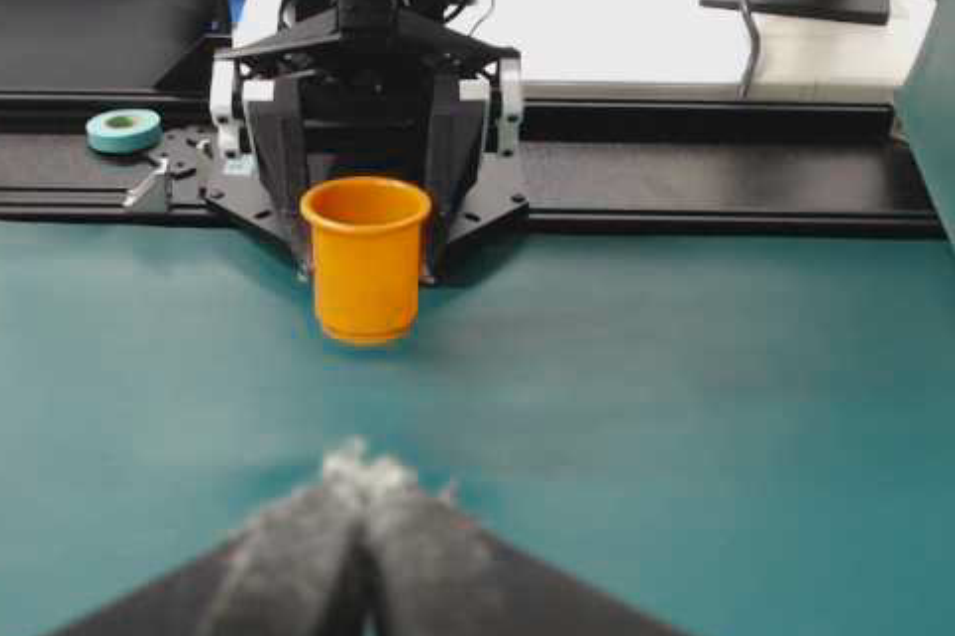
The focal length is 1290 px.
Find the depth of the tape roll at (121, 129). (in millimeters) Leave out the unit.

860

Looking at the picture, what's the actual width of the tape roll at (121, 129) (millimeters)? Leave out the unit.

50

